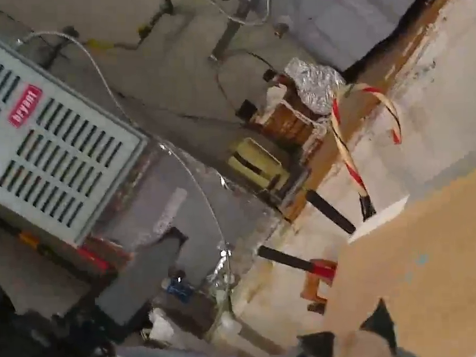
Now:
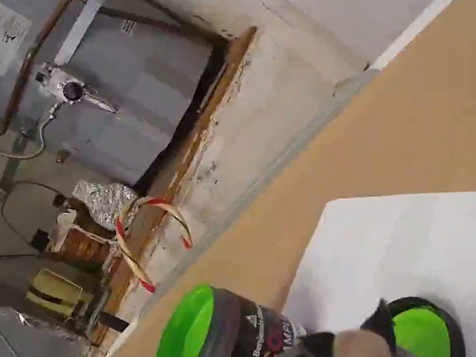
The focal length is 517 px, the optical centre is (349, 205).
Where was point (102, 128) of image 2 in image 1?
[327, 7]
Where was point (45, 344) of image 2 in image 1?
[239, 210]
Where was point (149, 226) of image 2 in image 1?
[358, 115]
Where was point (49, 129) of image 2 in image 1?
[275, 0]
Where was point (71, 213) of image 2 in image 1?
[281, 88]
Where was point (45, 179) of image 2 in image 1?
[260, 50]
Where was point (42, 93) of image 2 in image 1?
out of view
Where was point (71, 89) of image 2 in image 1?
out of view
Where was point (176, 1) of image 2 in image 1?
out of view
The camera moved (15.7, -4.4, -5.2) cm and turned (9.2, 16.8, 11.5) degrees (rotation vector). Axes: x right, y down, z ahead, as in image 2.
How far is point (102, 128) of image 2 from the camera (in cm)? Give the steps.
Match in image 1: (327, 7)
Lens distortion: too large to triangulate
Depth by eye ≈ 159.7 cm
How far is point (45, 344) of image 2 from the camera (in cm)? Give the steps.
Match in image 1: (239, 210)
Lens distortion: too large to triangulate
Depth by eye ≈ 148.7 cm
